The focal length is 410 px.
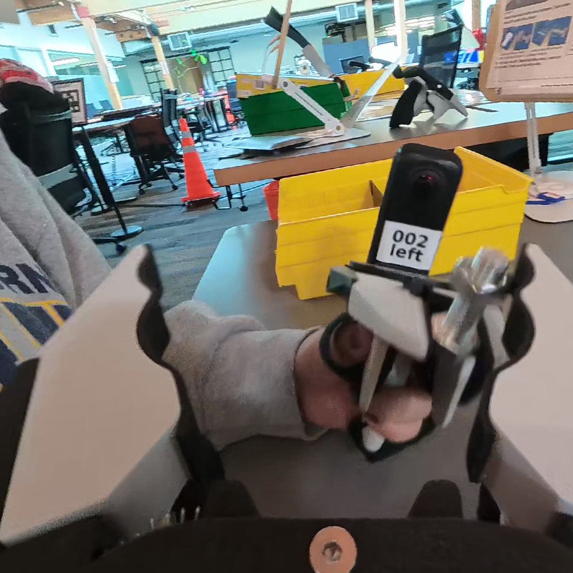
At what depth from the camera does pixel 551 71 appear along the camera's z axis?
54.2cm

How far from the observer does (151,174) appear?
192.16 inches

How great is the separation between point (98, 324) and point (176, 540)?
5.8 centimetres

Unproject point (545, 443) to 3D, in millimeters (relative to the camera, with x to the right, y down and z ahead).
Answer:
(43, 26, 63)

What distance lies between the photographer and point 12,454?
0.07 meters

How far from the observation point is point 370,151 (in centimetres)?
71.7

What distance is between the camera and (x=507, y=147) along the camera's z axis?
743 millimetres

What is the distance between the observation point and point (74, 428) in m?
0.08

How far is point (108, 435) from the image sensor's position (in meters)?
0.07

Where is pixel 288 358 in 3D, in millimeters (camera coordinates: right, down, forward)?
(4, 49, 291)

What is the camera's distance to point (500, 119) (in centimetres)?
71.5

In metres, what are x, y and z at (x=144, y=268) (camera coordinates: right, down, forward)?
(-0.039, -0.005, 0.120)

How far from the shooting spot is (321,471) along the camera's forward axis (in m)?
0.28

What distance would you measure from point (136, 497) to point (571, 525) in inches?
2.52
